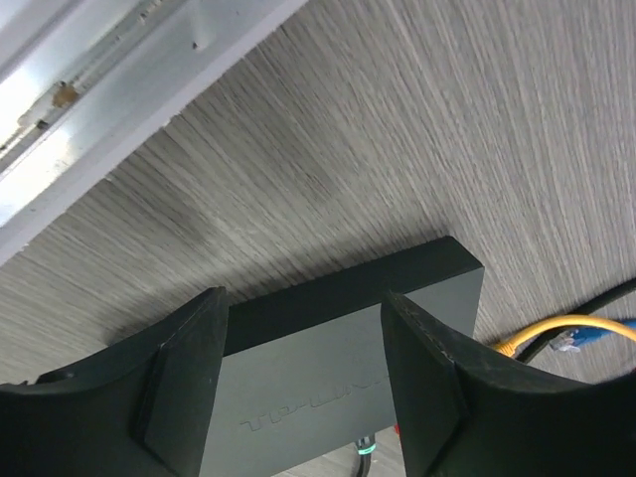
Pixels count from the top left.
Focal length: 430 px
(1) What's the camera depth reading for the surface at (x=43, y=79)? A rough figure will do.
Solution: Depth: 0.13 m.
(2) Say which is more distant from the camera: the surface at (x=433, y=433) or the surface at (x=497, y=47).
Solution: Probably the surface at (x=497, y=47).
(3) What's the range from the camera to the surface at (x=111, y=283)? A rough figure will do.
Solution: 0.16 m.
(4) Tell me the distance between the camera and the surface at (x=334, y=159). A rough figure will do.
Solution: 0.16 m or so.
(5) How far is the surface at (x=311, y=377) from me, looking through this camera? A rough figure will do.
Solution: I'd say 0.19 m.
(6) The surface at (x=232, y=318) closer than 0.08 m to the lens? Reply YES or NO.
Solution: NO
